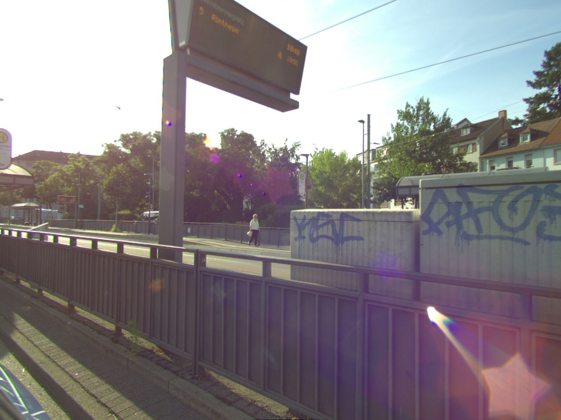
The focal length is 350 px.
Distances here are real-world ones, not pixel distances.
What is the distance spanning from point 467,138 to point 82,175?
61.7m

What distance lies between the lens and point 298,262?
12.2 metres

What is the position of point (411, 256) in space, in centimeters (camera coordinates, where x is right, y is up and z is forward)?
(502, -173, 1334)

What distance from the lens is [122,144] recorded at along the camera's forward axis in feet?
152

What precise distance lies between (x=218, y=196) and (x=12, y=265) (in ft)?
109

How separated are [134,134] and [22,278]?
1920 inches

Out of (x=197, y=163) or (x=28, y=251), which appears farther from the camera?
(x=197, y=163)

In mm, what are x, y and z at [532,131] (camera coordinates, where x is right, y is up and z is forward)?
(30650, 9356, 41979)

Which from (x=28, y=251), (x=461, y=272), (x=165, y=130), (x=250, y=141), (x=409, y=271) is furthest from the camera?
(x=250, y=141)

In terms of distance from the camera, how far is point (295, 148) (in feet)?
163

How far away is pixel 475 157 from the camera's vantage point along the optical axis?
47.3 m

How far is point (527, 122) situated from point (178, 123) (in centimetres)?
6227

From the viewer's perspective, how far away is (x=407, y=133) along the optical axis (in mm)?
43967

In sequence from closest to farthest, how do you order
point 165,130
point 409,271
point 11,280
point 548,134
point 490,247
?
1. point 165,130
2. point 11,280
3. point 409,271
4. point 490,247
5. point 548,134

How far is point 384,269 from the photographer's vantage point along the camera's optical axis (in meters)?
10.8

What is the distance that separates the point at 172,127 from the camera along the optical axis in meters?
3.20

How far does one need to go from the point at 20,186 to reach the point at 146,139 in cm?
3834

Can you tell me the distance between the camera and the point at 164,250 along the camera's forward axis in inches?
680

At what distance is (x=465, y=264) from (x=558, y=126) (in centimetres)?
4090

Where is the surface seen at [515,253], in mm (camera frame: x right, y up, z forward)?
(11223, -2023, 16507)

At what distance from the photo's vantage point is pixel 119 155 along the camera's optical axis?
48.4 metres

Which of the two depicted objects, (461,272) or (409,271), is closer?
(461,272)

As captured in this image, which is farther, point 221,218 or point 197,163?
point 221,218
